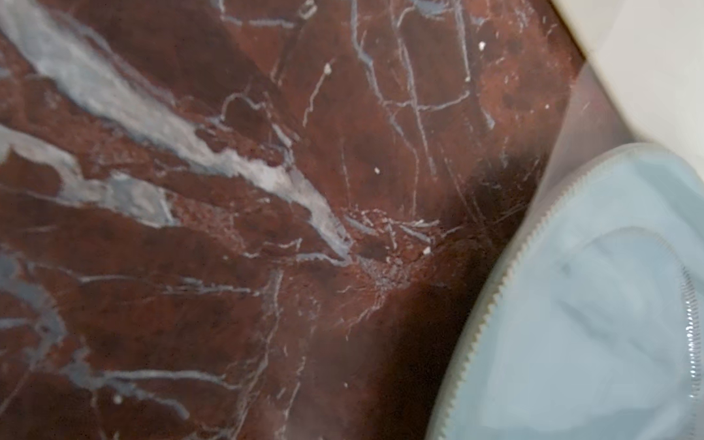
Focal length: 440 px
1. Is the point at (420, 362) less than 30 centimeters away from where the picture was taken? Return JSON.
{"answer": true}
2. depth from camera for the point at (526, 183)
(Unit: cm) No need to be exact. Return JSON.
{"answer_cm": 16}
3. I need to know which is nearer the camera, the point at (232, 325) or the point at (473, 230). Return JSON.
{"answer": "point at (232, 325)"}
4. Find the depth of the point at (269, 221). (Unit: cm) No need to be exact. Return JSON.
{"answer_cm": 10}
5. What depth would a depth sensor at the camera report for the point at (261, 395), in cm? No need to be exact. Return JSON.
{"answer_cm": 10}
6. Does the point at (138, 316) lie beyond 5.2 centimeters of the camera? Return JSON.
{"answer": true}
